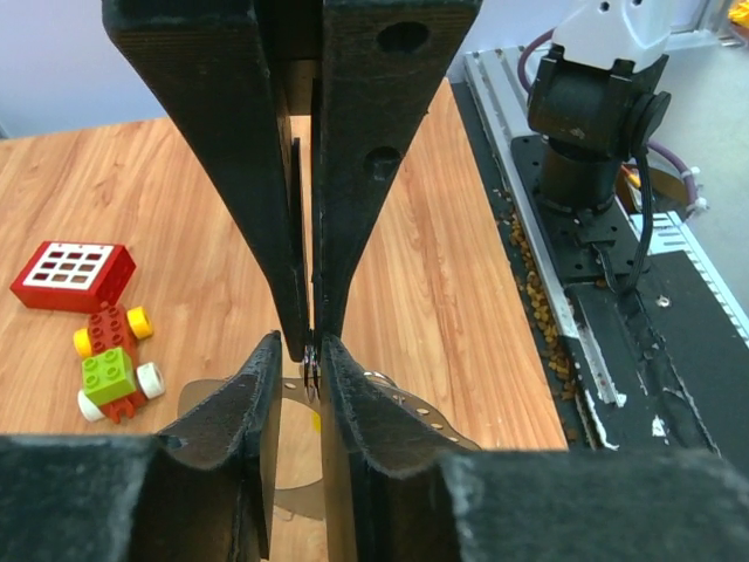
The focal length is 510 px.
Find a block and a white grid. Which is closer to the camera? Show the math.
Block: pixel (109, 375), depth: about 37.0 cm
White grid: pixel (71, 262), depth: about 48.2 cm
Compare the depths: 37.0 < 48.2
Closer to the camera: block
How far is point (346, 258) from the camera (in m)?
0.126
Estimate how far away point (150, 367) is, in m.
0.398
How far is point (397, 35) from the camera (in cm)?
7.4
